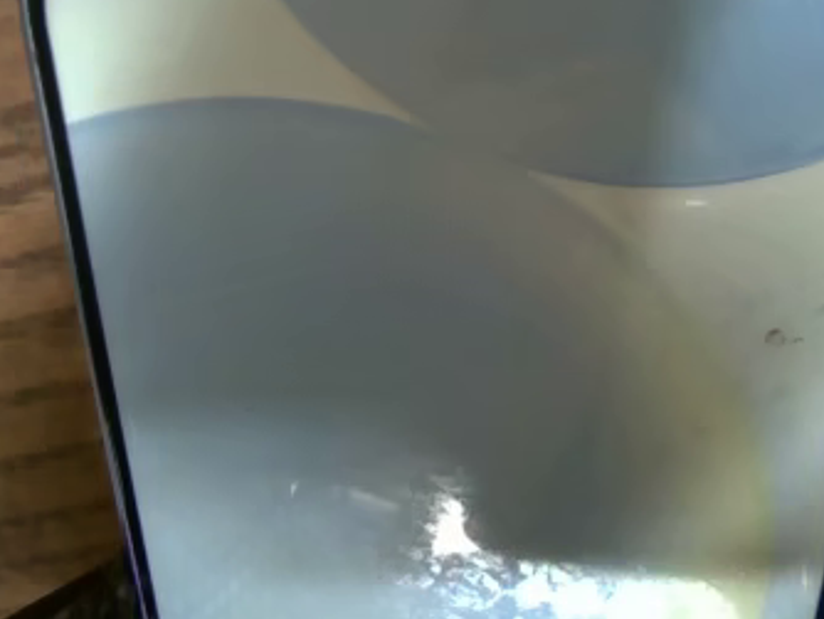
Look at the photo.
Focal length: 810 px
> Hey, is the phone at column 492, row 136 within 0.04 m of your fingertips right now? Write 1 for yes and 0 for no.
0
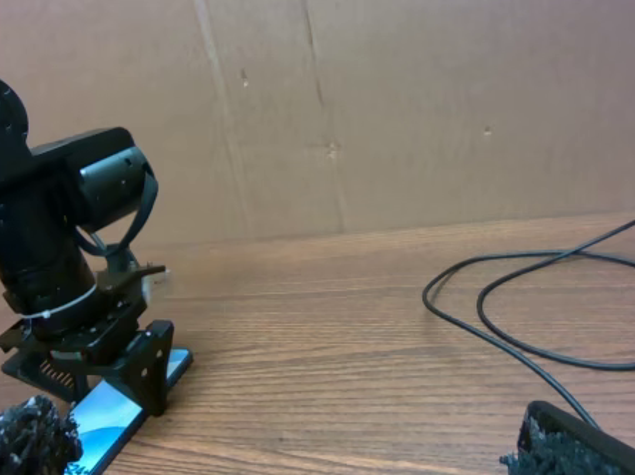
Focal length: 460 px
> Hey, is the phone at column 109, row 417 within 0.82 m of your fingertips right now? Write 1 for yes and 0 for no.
1
